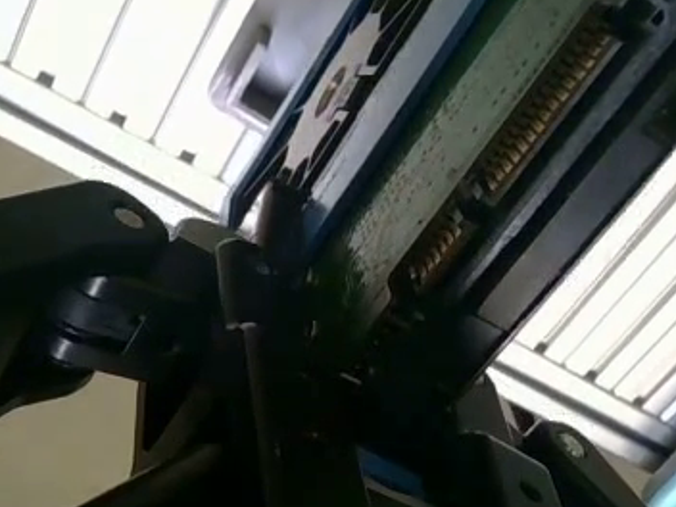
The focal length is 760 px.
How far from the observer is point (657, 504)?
0.475 metres

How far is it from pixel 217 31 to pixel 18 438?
142.9 centimetres

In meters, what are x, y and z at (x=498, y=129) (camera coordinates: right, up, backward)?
(0.021, 0.016, -0.103)

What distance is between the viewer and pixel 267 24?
14.61 inches

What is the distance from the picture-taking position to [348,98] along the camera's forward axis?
0.160m

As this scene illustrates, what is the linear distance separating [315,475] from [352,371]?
3.3cm

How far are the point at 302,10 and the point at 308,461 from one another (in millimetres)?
312

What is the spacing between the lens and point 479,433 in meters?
0.113

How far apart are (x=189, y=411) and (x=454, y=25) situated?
72mm

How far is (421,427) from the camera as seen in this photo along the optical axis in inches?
4.51

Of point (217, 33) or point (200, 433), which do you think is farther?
point (217, 33)

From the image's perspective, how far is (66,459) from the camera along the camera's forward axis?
1587 millimetres

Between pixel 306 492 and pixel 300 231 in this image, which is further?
pixel 300 231

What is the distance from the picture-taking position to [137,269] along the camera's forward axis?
11.0cm

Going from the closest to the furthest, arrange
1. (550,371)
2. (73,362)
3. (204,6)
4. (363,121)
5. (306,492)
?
(306,492)
(73,362)
(363,121)
(204,6)
(550,371)

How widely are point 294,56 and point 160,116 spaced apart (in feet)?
0.273

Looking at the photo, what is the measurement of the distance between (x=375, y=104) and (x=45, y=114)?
0.311m

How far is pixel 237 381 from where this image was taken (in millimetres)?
93

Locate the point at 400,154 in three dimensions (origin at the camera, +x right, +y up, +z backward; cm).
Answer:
(1.0, 1.6, -12.5)

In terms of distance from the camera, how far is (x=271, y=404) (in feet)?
0.289

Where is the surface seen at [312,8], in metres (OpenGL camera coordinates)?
(-0.013, 0.114, -0.361)

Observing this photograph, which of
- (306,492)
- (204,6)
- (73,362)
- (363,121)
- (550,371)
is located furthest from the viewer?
(550,371)

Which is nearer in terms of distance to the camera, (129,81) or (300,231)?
(300,231)
